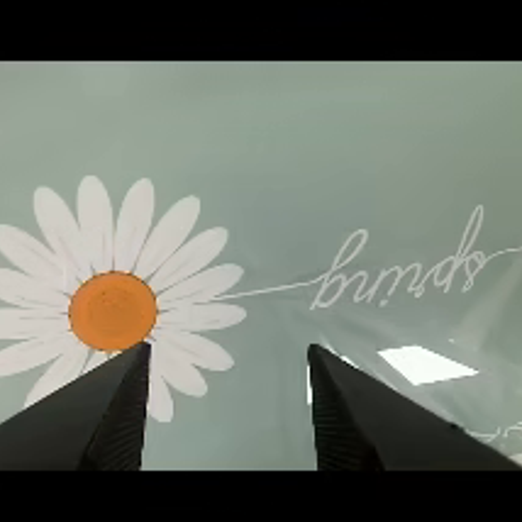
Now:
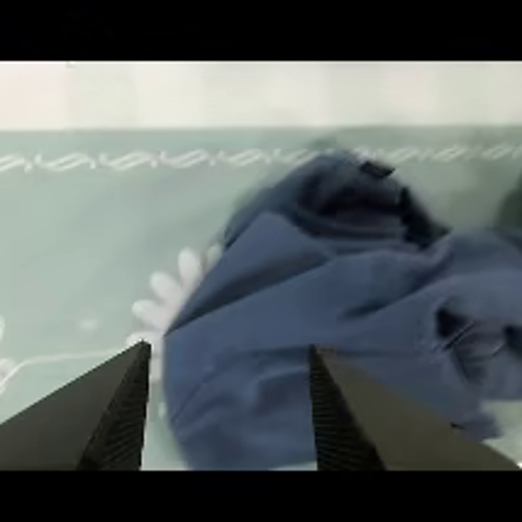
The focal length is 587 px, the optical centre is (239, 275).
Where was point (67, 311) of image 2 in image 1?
out of view
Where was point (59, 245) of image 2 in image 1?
out of view
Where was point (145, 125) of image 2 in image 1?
out of view
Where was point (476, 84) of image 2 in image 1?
out of view
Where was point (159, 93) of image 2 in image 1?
out of view
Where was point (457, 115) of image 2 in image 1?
out of view
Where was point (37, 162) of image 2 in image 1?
out of view
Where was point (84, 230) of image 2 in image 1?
out of view
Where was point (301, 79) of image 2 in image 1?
out of view
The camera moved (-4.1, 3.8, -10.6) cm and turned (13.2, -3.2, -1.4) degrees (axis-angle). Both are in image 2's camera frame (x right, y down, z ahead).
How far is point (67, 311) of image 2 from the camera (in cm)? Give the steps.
In image 1: out of view, so can't triangulate
Estimated depth: about 33.2 cm
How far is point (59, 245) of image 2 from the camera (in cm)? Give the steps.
In image 1: out of view, so can't triangulate
Estimated depth: about 32.9 cm
